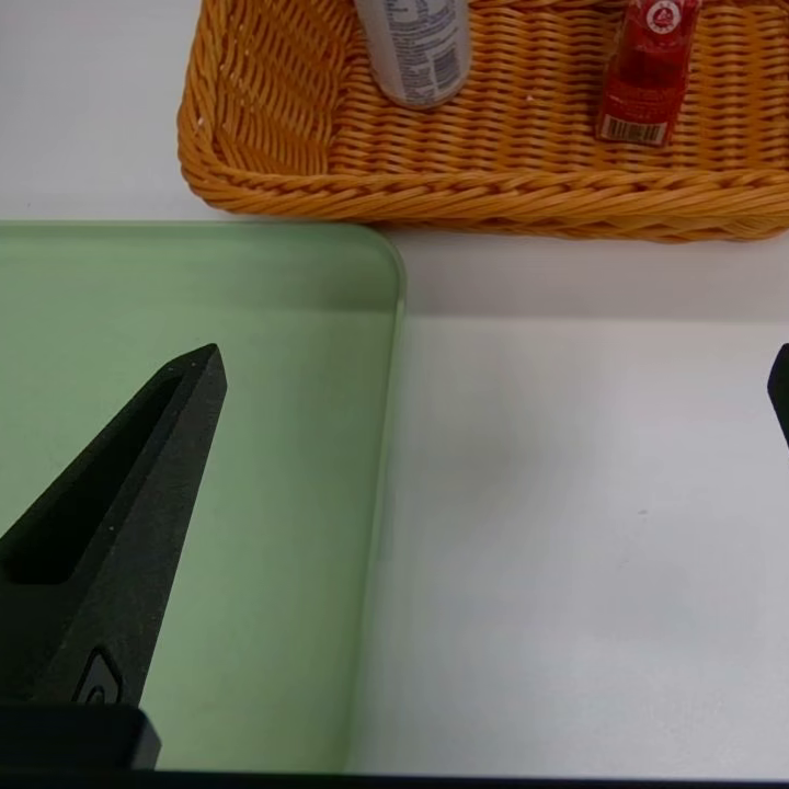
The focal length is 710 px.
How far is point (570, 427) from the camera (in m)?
0.316
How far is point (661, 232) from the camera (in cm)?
32.2
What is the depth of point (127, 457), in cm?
9.1
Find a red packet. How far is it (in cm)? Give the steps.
Location: (649, 69)
Edges: (610, 61), (687, 77)
Apparent size = sqrt((687 - 610)^2 + (77 - 61)^2) = 79 px
Actual size: about 3.1 cm
Distance from the camera = focal length * actual size / apparent size = 710 * 3.1 / 79 = 27.9 cm
